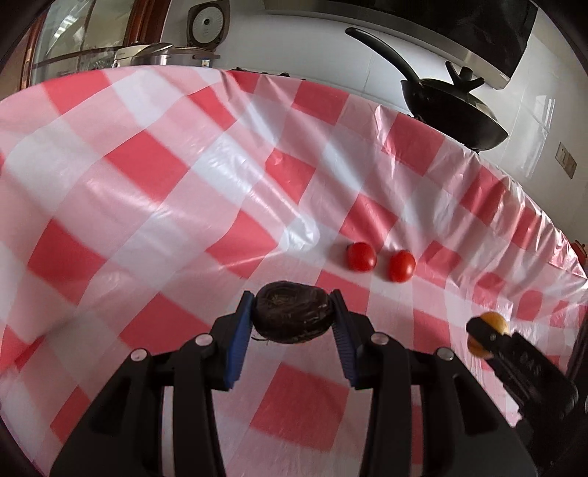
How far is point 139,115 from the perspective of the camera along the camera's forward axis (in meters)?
0.13

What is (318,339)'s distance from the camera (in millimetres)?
165

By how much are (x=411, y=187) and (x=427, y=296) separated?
0.427ft

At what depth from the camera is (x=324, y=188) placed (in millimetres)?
252

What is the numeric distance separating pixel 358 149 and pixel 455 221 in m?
0.14

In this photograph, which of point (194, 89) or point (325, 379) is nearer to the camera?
point (325, 379)

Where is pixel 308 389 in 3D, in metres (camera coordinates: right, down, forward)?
(0.011, 0.101, 0.130)

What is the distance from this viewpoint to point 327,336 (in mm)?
169

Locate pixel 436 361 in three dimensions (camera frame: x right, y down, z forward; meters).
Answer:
(0.051, 0.043, 0.060)

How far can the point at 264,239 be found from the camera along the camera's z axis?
213 mm

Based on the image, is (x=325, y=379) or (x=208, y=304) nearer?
(x=325, y=379)

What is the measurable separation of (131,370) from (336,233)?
236 mm

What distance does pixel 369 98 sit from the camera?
65.5cm

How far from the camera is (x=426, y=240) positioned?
24.1 cm

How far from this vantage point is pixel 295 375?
0.14 meters

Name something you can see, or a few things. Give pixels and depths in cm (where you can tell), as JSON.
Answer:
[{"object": "red-and-white checked cloth", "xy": [146, 191], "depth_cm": 12.9}, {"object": "dark wrinkled fruit", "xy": [291, 317], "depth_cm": 10.3}, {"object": "rice cooker", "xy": [207, 24]}, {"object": "black wok", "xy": [452, 109], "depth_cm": 30.8}, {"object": "steel pot", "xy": [146, 55]}]

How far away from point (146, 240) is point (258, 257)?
0.353 ft
